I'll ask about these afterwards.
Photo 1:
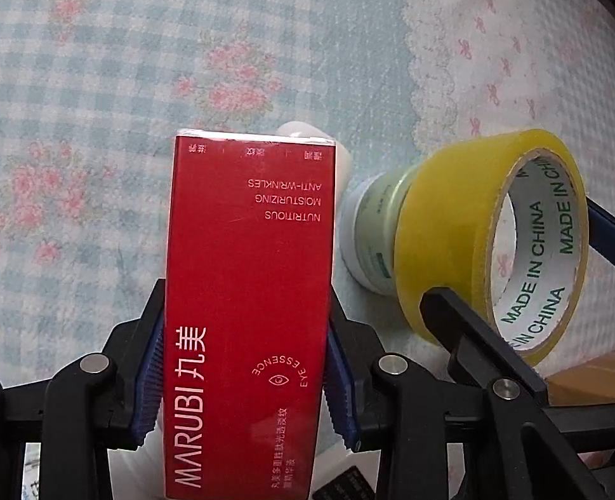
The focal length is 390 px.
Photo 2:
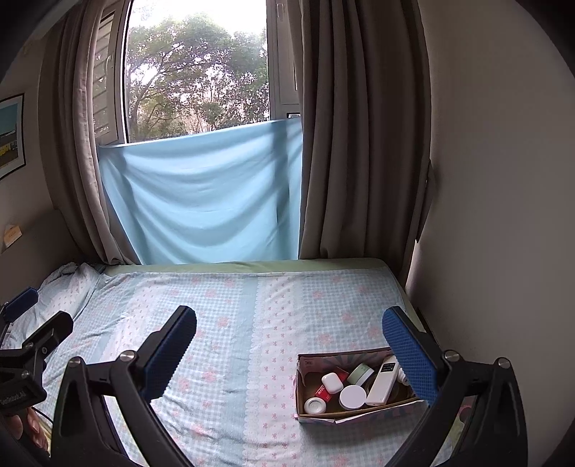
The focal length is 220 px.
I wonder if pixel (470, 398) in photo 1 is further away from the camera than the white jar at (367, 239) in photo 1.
no
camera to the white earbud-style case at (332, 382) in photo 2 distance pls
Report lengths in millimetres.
470
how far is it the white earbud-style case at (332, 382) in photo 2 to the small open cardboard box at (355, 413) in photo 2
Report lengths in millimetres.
112
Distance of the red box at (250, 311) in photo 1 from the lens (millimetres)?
88
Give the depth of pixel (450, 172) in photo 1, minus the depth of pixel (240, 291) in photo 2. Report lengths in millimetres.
-731
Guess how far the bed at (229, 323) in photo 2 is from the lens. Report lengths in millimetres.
723
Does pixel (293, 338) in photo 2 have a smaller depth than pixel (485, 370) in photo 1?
no
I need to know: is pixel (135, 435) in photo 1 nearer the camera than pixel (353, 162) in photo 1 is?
yes
